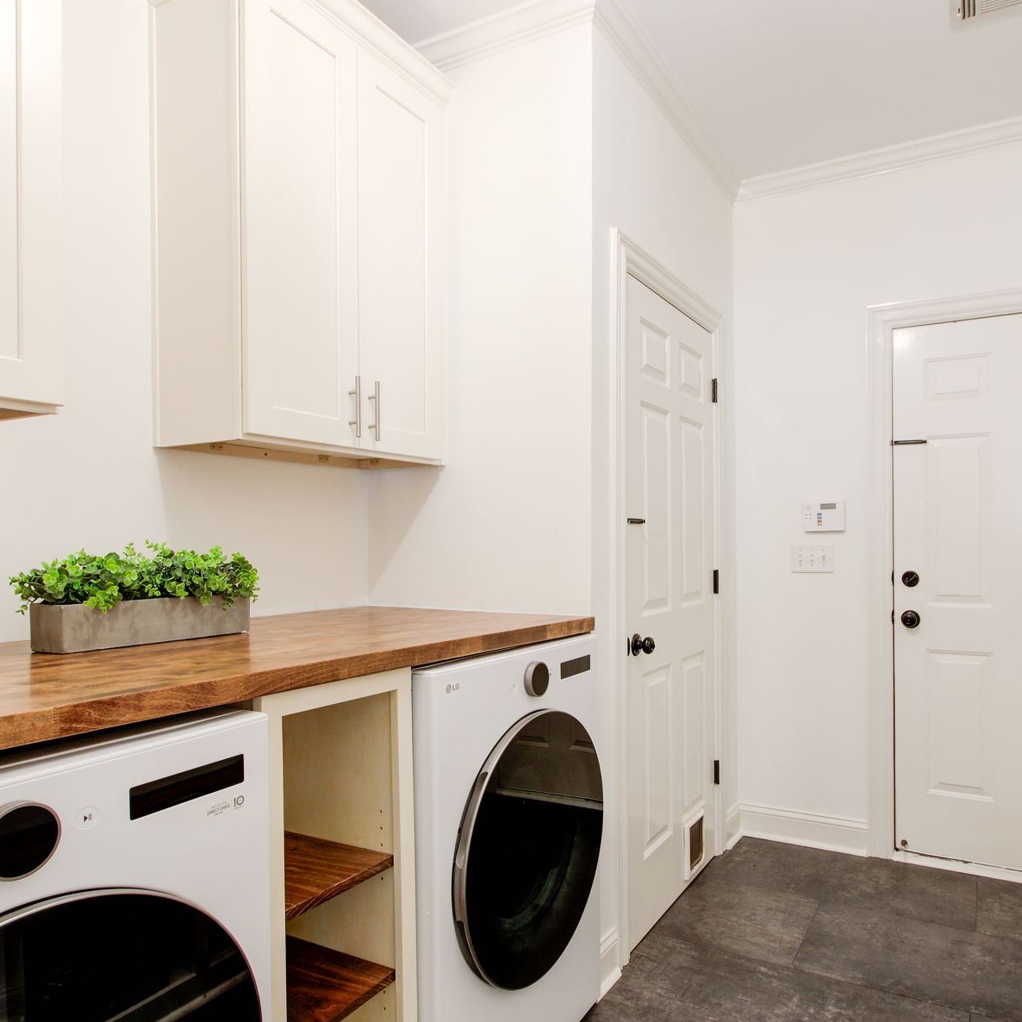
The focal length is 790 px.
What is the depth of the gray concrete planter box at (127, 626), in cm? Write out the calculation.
Opposite edges: (29, 630), (250, 619)
Actual span ≈ 39.4 cm
Span in the image = √((250 − 29)² + (630 − 619)²) = 221 px
Distance = focal length × actual span ÷ span in the image = 790 × 39.4 ÷ 221 = 140.8 cm
